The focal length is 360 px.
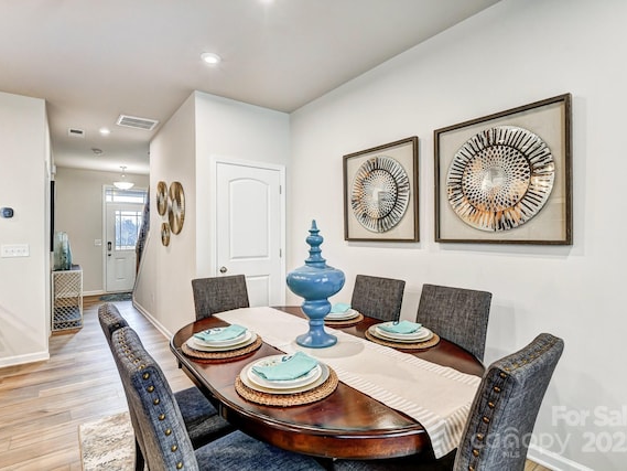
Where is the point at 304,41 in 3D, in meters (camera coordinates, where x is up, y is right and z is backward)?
(1.38, -0.06, -2.55)

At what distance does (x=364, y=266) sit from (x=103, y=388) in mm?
2414

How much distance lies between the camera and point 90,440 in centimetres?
221

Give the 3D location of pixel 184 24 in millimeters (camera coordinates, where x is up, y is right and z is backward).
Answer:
(1373, -842, -2329)

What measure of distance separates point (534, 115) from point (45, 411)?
12.4 feet

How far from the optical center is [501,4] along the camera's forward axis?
2.13 metres

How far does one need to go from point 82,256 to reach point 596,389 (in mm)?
8131

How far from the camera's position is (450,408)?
3.67ft

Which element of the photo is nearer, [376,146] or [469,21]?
[469,21]

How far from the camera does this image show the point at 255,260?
149 inches

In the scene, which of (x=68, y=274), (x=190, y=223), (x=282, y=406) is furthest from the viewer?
(x=68, y=274)

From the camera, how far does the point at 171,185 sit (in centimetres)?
416

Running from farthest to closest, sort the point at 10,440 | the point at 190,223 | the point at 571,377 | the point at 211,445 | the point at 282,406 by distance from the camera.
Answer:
the point at 190,223
the point at 10,440
the point at 571,377
the point at 211,445
the point at 282,406

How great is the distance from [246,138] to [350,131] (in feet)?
3.79

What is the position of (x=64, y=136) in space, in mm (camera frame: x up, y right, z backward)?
(1367, -3434, -4916)

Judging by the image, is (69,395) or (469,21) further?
(69,395)

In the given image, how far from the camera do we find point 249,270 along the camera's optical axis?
373cm

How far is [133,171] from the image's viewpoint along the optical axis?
24.5 feet

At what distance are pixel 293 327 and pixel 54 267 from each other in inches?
174

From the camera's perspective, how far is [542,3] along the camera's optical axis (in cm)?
197

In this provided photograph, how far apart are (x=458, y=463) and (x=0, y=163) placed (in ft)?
14.3

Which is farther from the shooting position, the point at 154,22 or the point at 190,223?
the point at 190,223

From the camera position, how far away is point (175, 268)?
406 centimetres
